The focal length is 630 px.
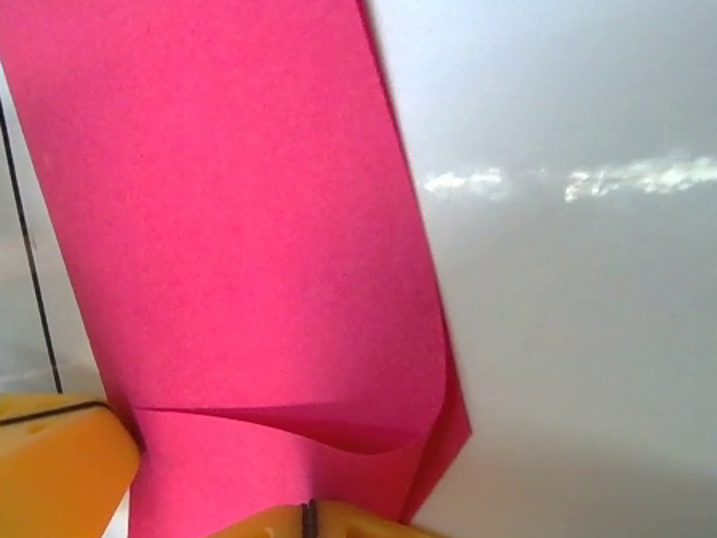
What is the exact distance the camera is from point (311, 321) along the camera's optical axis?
0.086 meters

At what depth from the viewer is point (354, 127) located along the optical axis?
7.5cm

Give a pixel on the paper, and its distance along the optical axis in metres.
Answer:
(218,204), 0.095 metres

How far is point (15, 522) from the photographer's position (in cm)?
10.3

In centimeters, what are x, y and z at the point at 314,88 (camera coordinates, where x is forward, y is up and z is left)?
(7.8, 2.2, 0.5)

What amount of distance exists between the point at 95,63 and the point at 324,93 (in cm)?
5.6

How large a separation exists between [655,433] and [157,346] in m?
0.087

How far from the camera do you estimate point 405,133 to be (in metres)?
0.071

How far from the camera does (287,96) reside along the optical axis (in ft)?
0.266

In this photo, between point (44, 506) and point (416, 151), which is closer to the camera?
point (416, 151)

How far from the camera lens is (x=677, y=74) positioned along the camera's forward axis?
0.053 meters

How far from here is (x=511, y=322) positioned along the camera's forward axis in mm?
66

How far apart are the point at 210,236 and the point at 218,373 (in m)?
0.024

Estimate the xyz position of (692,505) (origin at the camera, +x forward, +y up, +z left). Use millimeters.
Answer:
(58, -21, -30)

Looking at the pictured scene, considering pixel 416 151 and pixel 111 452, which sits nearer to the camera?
pixel 416 151

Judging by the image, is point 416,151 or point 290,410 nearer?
point 416,151

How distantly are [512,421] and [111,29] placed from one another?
0.290ft

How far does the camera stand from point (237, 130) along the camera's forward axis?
8.9 cm
